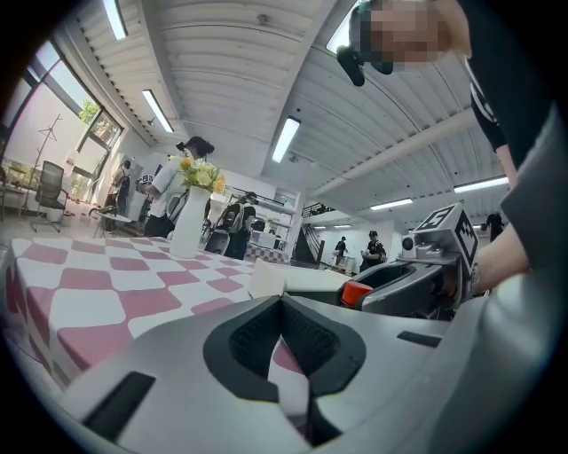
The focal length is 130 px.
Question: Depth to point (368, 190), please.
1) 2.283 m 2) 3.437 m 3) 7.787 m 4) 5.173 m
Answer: 2)

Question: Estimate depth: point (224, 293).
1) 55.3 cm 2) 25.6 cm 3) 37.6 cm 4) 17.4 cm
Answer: 2)

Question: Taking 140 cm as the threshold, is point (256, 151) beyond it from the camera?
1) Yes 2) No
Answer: 1)

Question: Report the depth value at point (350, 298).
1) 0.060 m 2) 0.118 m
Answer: 2)

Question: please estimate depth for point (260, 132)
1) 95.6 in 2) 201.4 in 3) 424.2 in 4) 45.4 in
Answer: 1)

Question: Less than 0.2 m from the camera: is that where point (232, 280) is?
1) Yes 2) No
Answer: 2)

